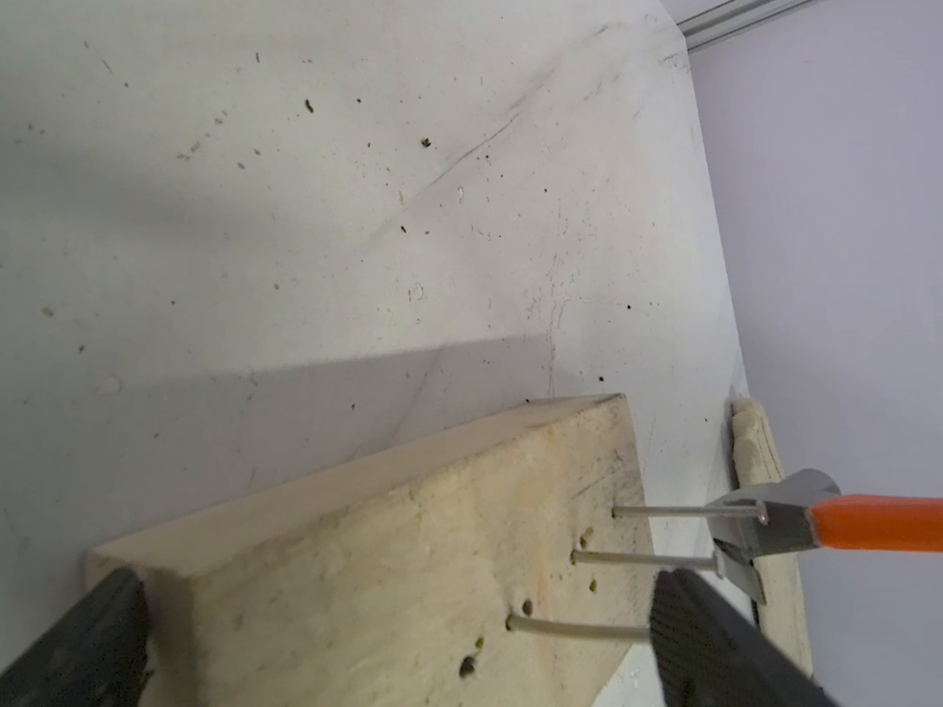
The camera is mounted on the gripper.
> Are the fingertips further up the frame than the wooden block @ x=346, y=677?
yes
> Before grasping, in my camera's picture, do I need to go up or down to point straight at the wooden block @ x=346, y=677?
down
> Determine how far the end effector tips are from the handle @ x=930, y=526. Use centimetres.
18.8
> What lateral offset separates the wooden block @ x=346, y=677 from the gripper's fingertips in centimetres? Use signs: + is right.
-1.2
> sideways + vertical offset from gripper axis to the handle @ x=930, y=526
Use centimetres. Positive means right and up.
(16.4, -6.2)
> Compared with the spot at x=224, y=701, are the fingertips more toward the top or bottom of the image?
top
